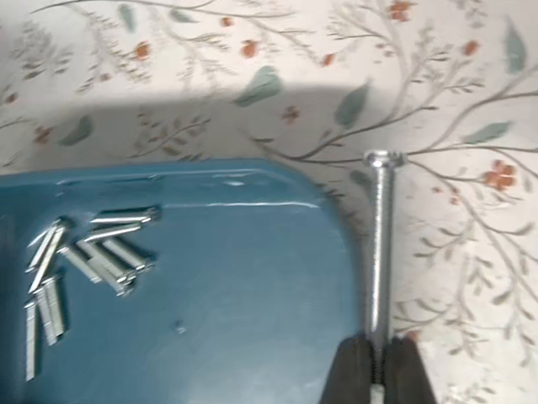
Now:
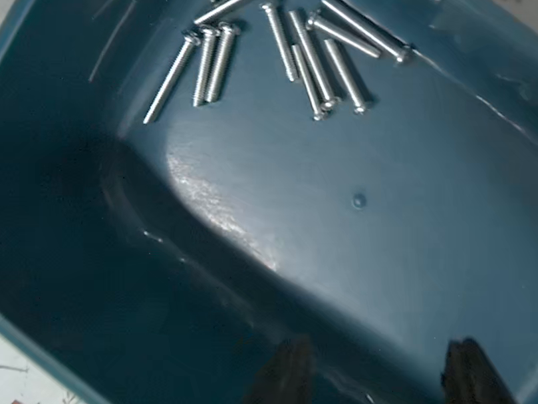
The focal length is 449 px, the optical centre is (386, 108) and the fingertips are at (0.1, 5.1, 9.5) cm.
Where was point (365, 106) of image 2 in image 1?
[149, 263]
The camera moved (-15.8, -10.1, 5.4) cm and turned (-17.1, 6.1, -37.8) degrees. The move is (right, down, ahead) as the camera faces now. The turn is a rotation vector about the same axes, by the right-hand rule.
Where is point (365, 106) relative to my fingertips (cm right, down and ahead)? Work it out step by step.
Match in image 1: (149, 263)
Lens distortion: small
Without the rotation = (149, 263) rotated by (17.1, -6.1, 37.8) degrees = (82, -64)
Parallax in x = 82 − 365 = -283 px
Pixels from centre = 82 − 386 = -304 px
Depth = (focal length × move right − pixels from centre × move ahead) ÷ parallax = (449 × (-15.8) − (-304) × 5.4) ÷ (-283) = (-7094.2 − (-1641.6)) ÷ (-283) = -5452.6 ÷ (-283) = 19.3 cm
Right of the camera = (x − centre x) × depth ÷ focal length = (365 − 386) × 19.3 ÷ 449 = -0.9 cm
Down from the camera = (y − centre y) × depth ÷ focal length = (106 − 108) × 19.3 ÷ 449 = -0.1 cm
From the fingertips = (right, down, depth) − fingertips = (-0.9, -0.1, 19.3) − (0.1, 5.1, 9.5) = (-1.0, -5.2, 9.8) cm
Between the fingers? no
